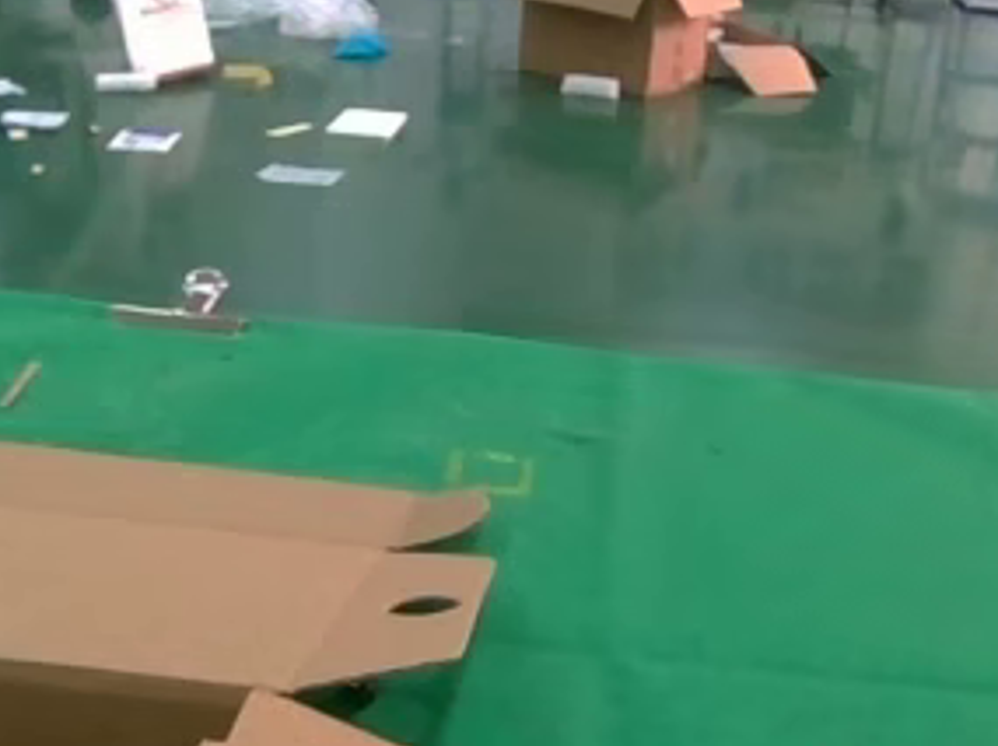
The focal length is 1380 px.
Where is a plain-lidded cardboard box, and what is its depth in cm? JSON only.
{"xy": [625, 19], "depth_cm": 380.3}
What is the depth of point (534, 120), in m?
3.581
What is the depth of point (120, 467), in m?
0.603
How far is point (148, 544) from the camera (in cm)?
52.5
